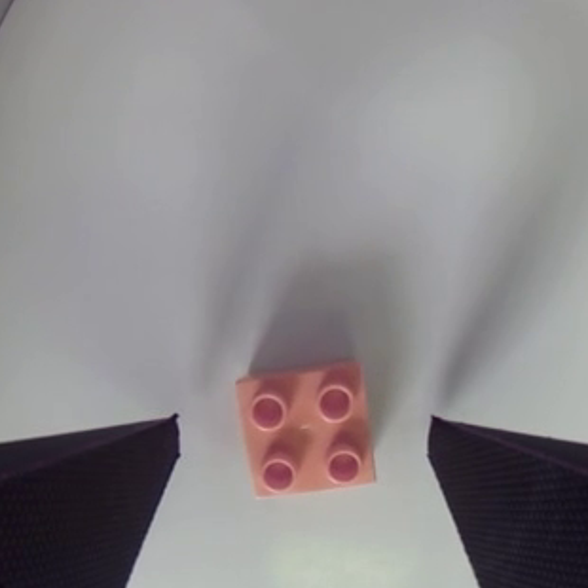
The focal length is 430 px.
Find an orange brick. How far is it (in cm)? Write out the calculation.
Pixel: (302, 406)
Edge pixels: (246, 439), (368, 421)
Size in the image = √((368 - 246)² + (439 - 421)²) = 123 px
Physical size ≈ 3.1 cm
Depth = focal length × physical size / size in the image = 430 × 3.1 / 123 = 10.8 cm
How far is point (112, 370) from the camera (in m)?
0.123
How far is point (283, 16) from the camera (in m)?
0.123
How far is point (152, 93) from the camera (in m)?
0.124
